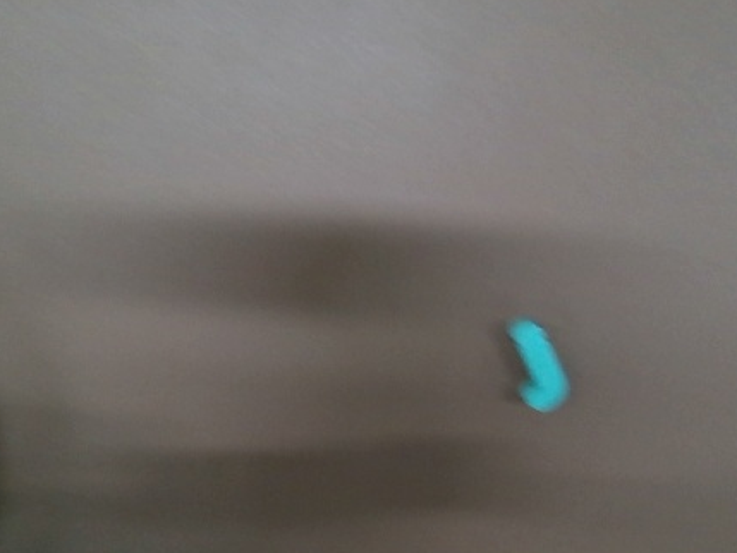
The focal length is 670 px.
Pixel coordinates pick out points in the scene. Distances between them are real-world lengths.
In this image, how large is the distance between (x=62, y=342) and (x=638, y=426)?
0.216m

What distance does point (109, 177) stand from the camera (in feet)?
0.725

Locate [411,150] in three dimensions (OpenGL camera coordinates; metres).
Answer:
(0.014, 0.042, -0.228)

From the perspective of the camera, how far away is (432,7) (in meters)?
0.220

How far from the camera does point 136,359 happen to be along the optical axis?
0.763 feet

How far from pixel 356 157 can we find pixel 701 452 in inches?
6.99

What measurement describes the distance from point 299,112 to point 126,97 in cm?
5.6

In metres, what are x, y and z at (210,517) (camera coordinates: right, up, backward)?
(-0.061, -0.092, -0.246)

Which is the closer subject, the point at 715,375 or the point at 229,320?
the point at 229,320

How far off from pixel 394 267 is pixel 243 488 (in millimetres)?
101

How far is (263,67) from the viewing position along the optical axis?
0.719 feet

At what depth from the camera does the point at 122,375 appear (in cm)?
23.3

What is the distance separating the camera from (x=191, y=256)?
228mm

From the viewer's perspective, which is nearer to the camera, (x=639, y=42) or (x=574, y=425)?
(x=639, y=42)

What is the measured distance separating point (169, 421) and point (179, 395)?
1.1 cm

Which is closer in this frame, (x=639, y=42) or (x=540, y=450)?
(x=639, y=42)

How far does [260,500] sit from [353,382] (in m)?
0.059

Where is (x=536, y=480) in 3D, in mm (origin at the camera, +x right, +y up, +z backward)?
(66, -80, -256)

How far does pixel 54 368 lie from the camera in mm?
230

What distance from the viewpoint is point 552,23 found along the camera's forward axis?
225 mm

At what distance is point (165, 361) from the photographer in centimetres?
23.4
